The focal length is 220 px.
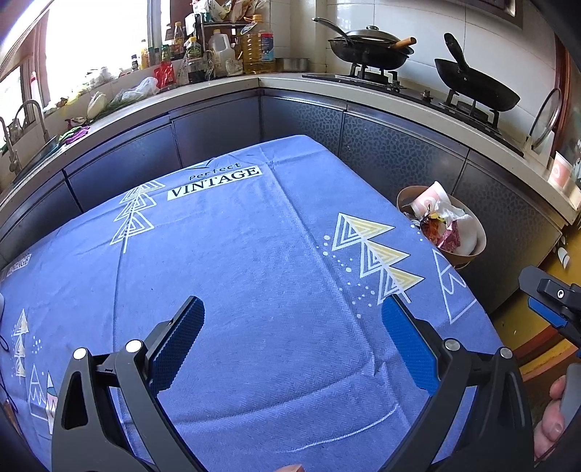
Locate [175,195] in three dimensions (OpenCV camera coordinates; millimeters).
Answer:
(-199, -73, 340)

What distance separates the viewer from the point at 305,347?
0.19 metres

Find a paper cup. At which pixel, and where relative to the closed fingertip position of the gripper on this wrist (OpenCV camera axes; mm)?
(430, 200), offset (286, -113, 266)

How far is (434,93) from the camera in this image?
0.69 meters

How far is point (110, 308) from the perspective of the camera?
0.20 m

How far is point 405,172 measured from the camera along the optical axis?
553 mm

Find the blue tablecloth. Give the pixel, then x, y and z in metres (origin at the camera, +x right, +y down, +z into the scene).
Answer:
(236, 254), at (-0.066, 0.019, 0.258)

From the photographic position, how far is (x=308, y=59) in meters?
0.89

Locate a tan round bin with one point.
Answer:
[472,251]

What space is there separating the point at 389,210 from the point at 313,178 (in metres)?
0.13

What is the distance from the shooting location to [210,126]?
685 millimetres

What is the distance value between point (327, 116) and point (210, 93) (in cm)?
40.2

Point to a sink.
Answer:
(37,158)

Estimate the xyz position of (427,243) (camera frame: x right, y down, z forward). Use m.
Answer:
(0.178, 0.007, 0.257)

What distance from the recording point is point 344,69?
3.016ft

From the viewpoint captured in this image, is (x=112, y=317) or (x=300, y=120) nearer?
(x=112, y=317)

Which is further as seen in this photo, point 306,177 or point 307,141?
point 307,141

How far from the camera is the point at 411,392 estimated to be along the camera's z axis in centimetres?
15.2

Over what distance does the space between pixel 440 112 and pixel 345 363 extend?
610 mm

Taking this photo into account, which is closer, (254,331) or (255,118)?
(254,331)

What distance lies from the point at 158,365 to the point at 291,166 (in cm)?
37.1
